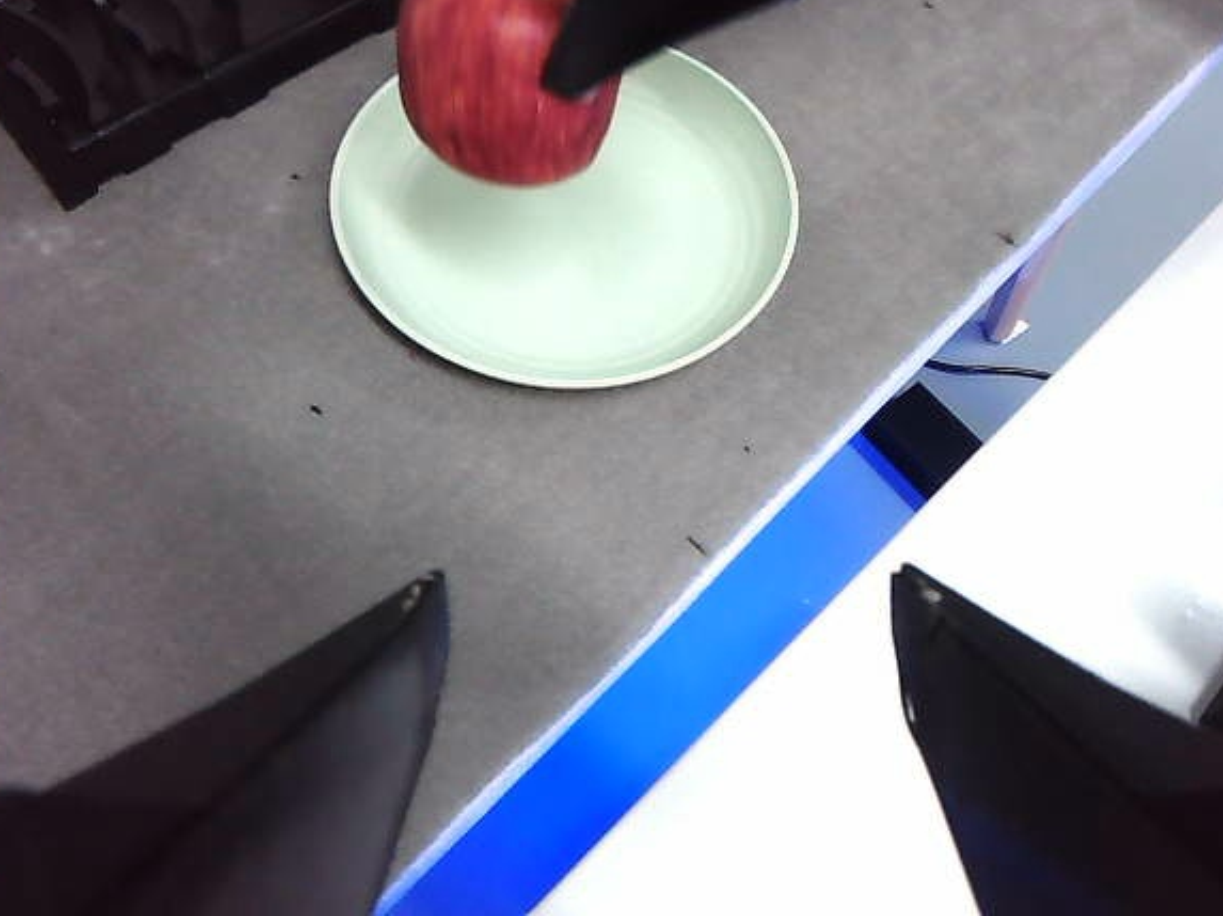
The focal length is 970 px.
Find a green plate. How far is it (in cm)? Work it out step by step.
Location: (609, 276)
Edge pixels: (339, 249), (798, 202)
Size in the image = sqrt((798 - 339)^2 + (249 - 202)^2) = 461 px
True size: about 19.6 cm
Depth = focal length * true size / size in the image = 970 * 19.6 / 461 = 41.2 cm
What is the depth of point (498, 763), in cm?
32.7
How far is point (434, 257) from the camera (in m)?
0.419
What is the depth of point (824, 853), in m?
0.325
